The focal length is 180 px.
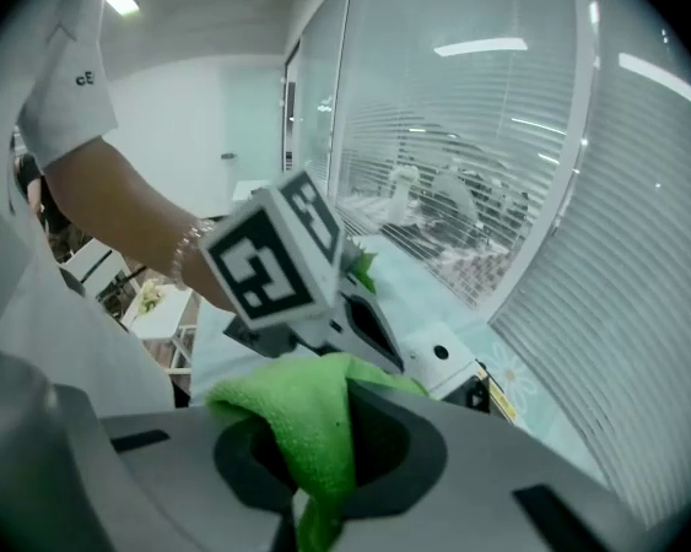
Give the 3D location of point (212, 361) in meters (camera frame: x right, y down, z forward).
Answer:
(-0.208, 0.133, 0.234)

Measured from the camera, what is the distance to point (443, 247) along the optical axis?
51.7 centimetres

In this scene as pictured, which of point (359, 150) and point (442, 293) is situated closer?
point (442, 293)

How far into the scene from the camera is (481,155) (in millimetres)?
354

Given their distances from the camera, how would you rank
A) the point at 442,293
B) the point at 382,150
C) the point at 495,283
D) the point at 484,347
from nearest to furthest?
the point at 484,347 < the point at 495,283 < the point at 442,293 < the point at 382,150

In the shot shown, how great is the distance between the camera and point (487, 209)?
0.378 metres

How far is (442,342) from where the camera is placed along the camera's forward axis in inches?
9.03

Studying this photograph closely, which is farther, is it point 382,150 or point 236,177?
point 236,177

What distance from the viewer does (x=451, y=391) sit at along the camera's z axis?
17.3 cm

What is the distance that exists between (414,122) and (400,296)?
563mm

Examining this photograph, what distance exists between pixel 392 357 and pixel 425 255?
496mm

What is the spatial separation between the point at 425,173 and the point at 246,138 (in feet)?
9.226

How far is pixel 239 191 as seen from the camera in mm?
1280

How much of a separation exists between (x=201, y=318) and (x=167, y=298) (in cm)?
81.2

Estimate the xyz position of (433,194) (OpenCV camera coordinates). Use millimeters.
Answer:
(268, -249, 518)

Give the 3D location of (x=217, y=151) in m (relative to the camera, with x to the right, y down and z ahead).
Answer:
(-1.756, -1.792, 2.025)

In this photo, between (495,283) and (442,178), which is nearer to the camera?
(495,283)

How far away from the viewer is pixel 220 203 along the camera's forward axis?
95.32 inches

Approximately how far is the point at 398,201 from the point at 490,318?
0.496m

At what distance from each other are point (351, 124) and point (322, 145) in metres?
0.373

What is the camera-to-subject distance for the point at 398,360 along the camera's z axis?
16.9cm

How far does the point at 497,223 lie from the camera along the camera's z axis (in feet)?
1.186

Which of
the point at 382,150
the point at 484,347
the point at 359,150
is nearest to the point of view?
the point at 484,347
